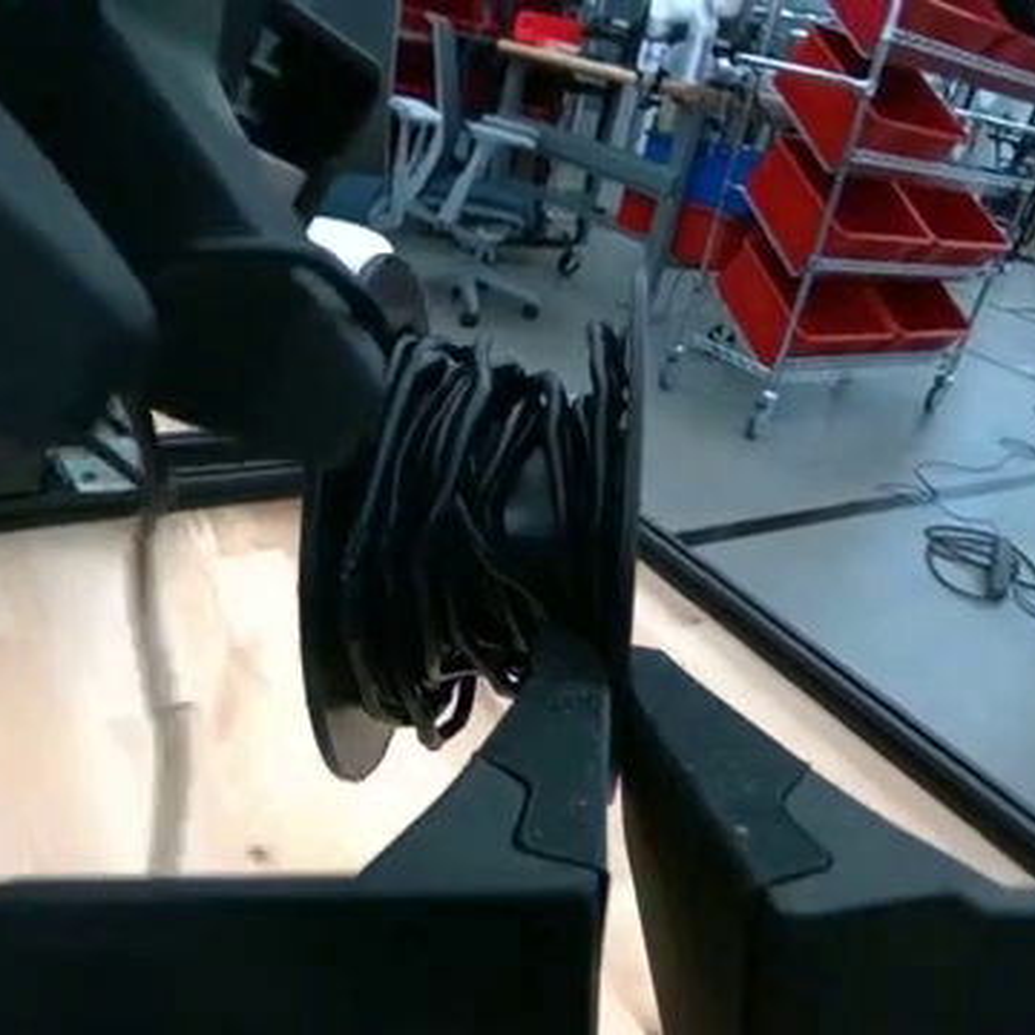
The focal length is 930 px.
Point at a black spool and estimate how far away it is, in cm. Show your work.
Pixel: (550, 527)
Opposite edges: (304, 525), (634, 536)
Size in the image = √((634 - 304)² + (536 - 525)²) = 330 px
Physical size ≈ 4.1 cm
Depth = focal length × physical size / size in the image = 930 × 4.1 / 330 = 11.6 cm
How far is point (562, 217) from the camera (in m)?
4.405
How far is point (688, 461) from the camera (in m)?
2.858
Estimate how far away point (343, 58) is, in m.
0.166
